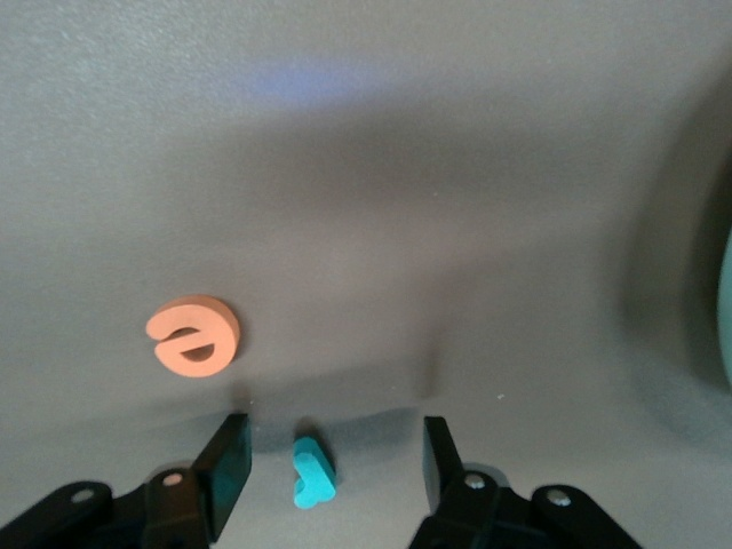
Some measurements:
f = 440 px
Calculate the distance from pixel (x=480, y=223) to pixel (x=371, y=337).
[A] 83 mm
[B] 52 mm
B
dist pixel (x=321, y=235) to pixel (x=48, y=18)?
[A] 86 mm
[B] 159 mm
A
Is it pixel (x=371, y=337) or pixel (x=141, y=492) that's farther from the camera?
[A] pixel (x=371, y=337)
[B] pixel (x=141, y=492)
A
Distance of pixel (x=636, y=192) relative to pixel (x=140, y=437)?
[A] 186 mm
[B] 478 mm
[C] 298 mm
[D] 767 mm
A
Please tell me the depth of pixel (x=140, y=437) as seen from the camera.
[A] 1493 mm
[B] 330 mm
[C] 155 mm
[D] 702 mm
C
I want the one farther from the camera, pixel (x=48, y=18) or pixel (x=636, y=192).
[A] pixel (x=48, y=18)
[B] pixel (x=636, y=192)
B
